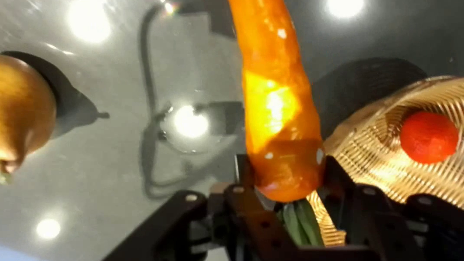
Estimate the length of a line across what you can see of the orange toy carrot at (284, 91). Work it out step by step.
Real size ≈ 3.2 cm
Opposite edges: (243, 97), (310, 88)
Apparent size = sqrt((310 - 243)^2 + (97 - 88)^2) = 68 px
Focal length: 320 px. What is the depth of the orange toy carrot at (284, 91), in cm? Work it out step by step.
Depth = focal length * real size / apparent size = 320 * 3.2 / 68 = 15.1 cm
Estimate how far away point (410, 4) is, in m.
0.256
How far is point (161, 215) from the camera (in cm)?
10.8
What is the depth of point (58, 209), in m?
0.296
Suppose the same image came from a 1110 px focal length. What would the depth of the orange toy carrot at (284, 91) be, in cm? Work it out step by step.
Depth = focal length * real size / apparent size = 1110 * 3.2 / 68 = 52.2 cm
